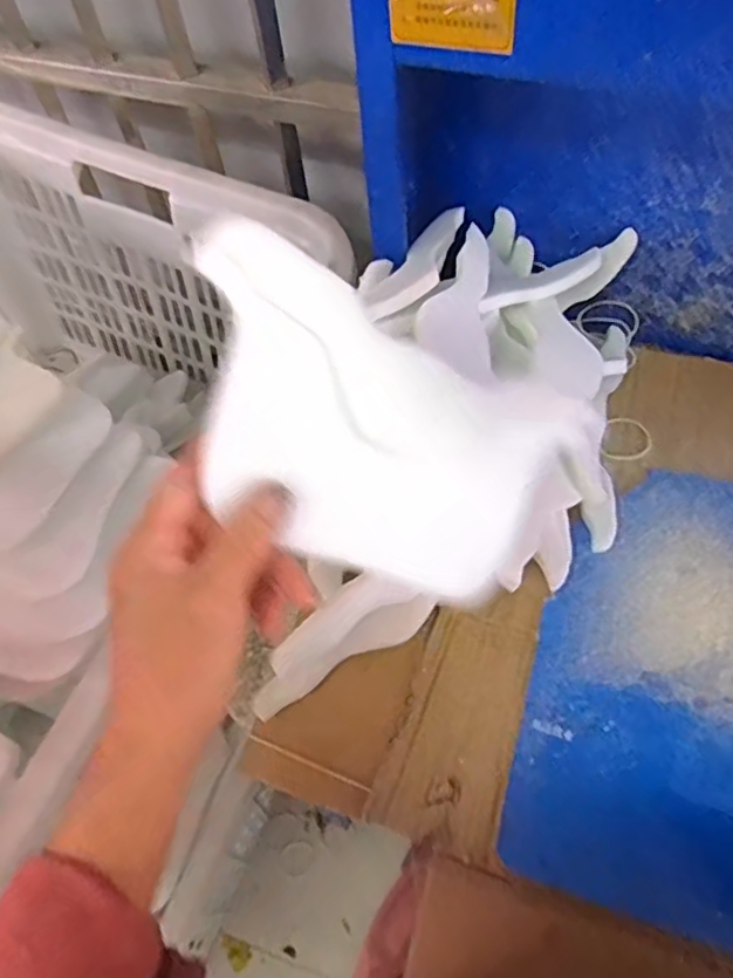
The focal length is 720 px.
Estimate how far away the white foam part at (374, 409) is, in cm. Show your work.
Opposite edges: (195, 265), (605, 493)
Actual size ≈ 25.1 cm
Apparent size = √((605 − 195)² + (493 − 265)²) = 469 px
Distance = focal length × actual size ÷ apparent size = 720 × 25.1 ÷ 469 = 38.5 cm
